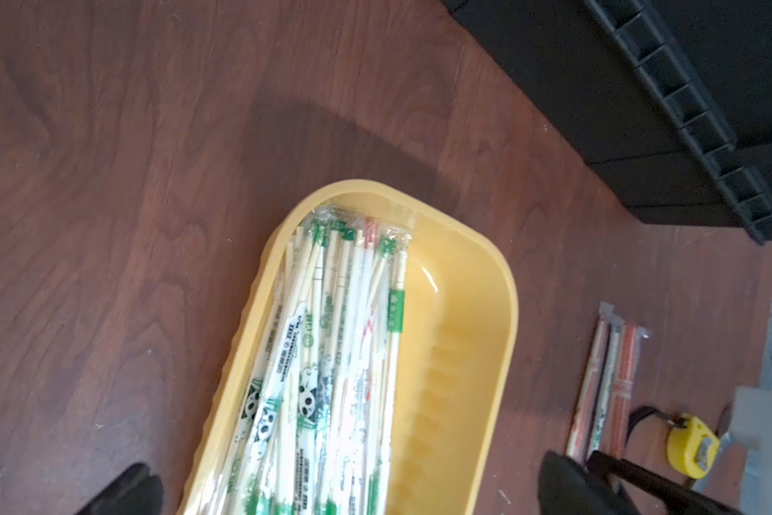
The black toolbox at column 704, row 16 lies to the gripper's right.
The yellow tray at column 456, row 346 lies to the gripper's right.
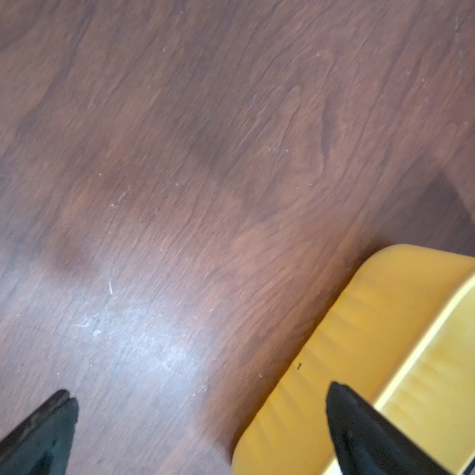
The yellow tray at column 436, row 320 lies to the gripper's right.
